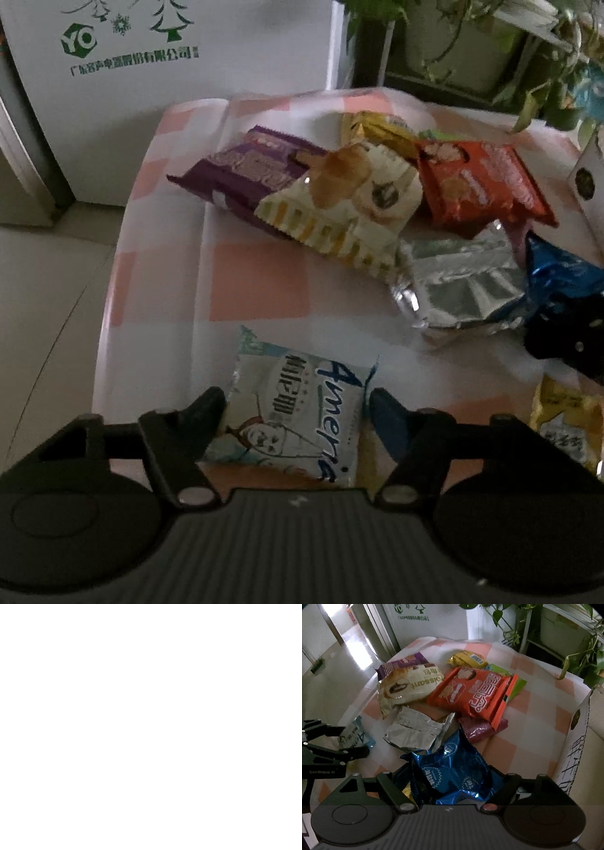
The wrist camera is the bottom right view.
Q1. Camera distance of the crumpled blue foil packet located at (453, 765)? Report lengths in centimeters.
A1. 12.0 centimeters

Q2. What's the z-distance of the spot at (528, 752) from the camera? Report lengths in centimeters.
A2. 16.9 centimeters

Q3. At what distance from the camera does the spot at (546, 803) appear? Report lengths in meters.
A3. 0.050 meters

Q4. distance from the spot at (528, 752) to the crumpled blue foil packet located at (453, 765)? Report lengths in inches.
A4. 4.5 inches

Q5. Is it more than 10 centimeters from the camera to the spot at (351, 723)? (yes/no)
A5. yes

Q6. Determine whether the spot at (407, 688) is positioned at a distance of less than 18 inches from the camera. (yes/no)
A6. yes

